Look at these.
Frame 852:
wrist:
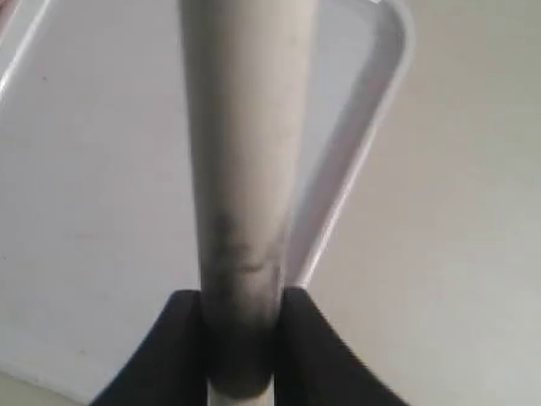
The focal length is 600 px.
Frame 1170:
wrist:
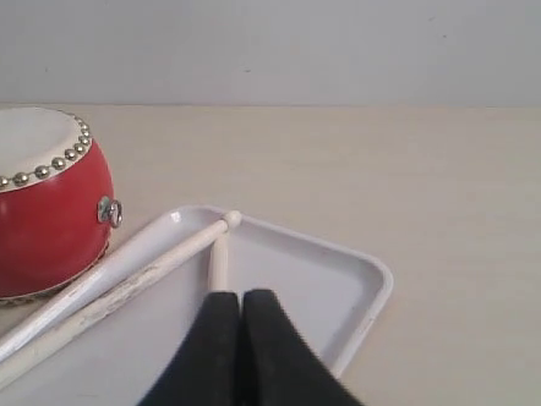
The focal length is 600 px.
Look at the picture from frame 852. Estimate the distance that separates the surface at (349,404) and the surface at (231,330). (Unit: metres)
I get 0.031 m.
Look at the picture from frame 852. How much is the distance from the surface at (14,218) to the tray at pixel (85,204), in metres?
~0.035 m
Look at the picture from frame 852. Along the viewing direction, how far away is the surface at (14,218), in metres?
Somewhere near 0.297 m.
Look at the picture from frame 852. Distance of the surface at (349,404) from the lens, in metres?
Close to 0.079 m.
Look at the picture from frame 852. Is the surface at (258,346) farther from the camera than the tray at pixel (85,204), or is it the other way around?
The tray at pixel (85,204) is the more distant one.
